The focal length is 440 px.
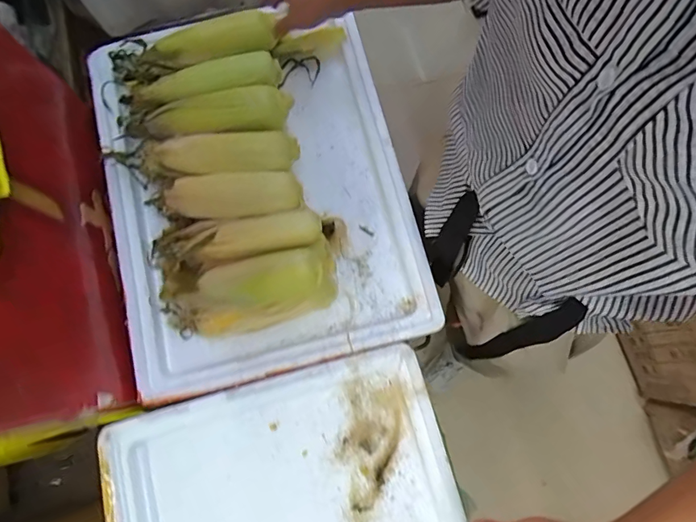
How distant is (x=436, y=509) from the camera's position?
1.928 ft

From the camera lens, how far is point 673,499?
36.9 cm

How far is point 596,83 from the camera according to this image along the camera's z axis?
26.1 centimetres

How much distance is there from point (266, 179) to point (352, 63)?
251mm

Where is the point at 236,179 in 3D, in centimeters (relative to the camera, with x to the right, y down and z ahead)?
(-15.7, -11.5, 62.3)

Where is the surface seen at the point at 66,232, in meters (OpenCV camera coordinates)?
(-0.374, -0.037, 0.586)

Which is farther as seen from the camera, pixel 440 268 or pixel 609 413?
pixel 609 413

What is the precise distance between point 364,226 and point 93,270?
1.310ft

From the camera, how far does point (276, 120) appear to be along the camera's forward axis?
653 millimetres

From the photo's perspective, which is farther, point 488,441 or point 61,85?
point 488,441

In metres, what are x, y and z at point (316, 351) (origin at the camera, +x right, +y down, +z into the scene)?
(-0.045, 0.130, 0.631)

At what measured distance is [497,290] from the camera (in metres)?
0.545

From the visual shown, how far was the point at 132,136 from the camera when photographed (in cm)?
67.6

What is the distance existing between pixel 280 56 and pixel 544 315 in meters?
0.574

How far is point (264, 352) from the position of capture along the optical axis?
64.6 centimetres

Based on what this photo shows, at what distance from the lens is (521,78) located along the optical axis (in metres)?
0.343

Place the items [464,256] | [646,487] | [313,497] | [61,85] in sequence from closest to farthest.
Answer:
[464,256] < [313,497] < [61,85] < [646,487]

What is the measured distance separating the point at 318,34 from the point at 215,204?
327 mm

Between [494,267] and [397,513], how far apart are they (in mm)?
353

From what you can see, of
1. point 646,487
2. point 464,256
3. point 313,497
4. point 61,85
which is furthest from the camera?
point 646,487

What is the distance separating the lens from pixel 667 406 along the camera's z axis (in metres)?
1.184

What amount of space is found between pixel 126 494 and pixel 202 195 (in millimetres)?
411

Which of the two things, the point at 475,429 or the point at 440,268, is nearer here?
the point at 440,268
